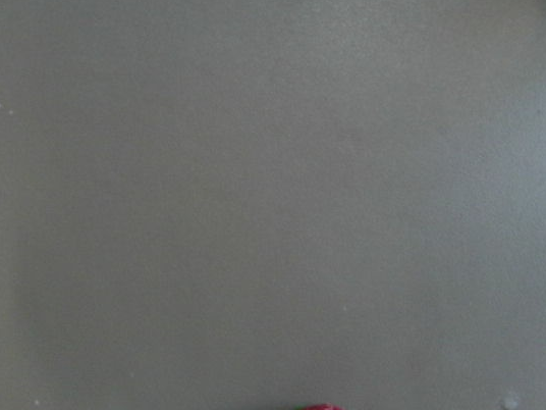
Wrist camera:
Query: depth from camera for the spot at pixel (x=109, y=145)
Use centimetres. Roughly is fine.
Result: 16 centimetres
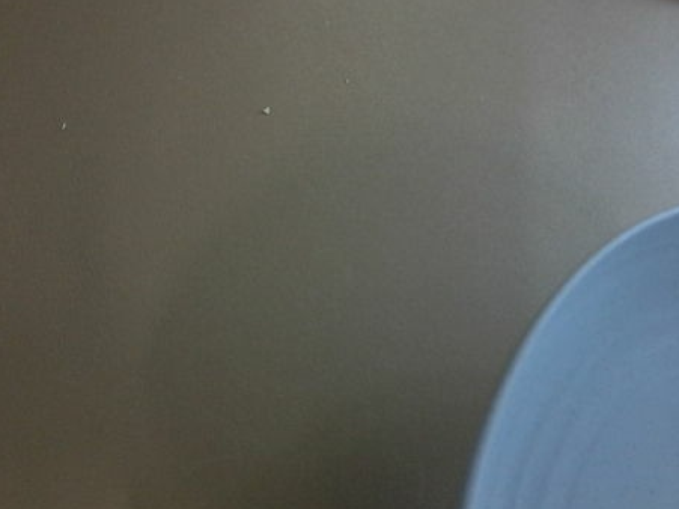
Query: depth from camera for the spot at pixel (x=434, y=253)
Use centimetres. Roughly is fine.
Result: 26 centimetres
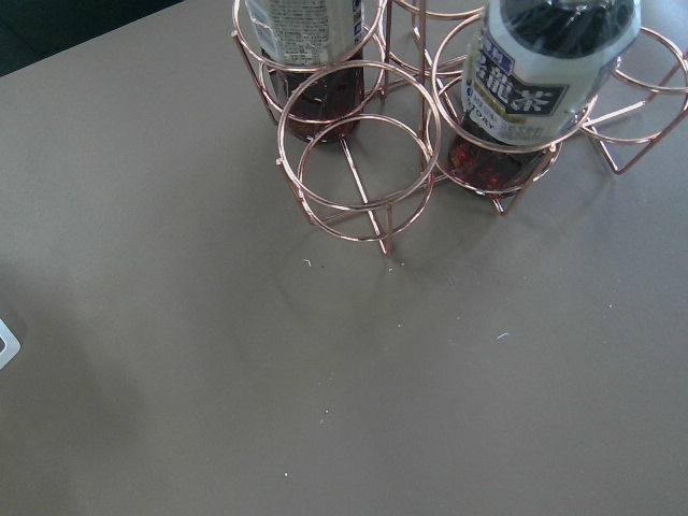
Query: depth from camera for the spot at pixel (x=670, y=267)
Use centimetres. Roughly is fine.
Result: 35 centimetres
